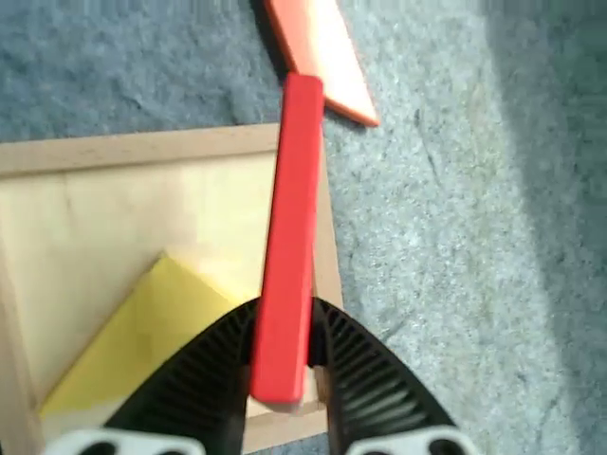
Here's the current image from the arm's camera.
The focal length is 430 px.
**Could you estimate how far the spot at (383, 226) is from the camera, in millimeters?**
Around 180 mm

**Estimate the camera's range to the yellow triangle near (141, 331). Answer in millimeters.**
Around 146 mm

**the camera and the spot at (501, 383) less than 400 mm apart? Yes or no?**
Yes

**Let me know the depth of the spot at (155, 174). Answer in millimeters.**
Around 148 mm

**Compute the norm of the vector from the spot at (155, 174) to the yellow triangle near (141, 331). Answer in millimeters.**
Around 54 mm

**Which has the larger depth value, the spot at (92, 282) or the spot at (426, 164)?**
The spot at (426, 164)

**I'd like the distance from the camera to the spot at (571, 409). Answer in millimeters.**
Around 219 mm

